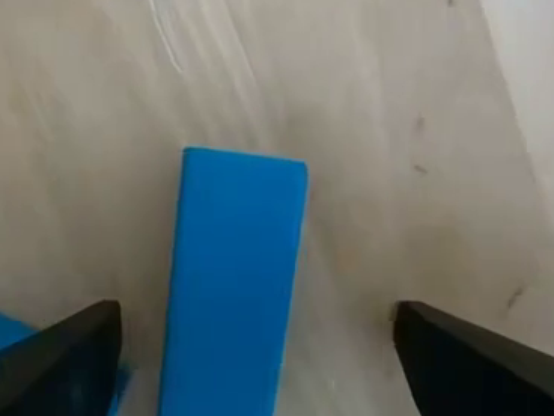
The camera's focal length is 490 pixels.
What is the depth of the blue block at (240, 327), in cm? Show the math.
Physical size ≈ 2.3 cm
Opposite edges: (167, 318), (284, 333)
Apparent size = √((284 - 167)² + (333 - 318)²) = 118 px
Distance = focal length · physical size / apparent size = 490 · 2.3 / 118 = 9.6 cm
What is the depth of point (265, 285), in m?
0.094
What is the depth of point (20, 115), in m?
0.107
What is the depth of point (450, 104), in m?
0.099
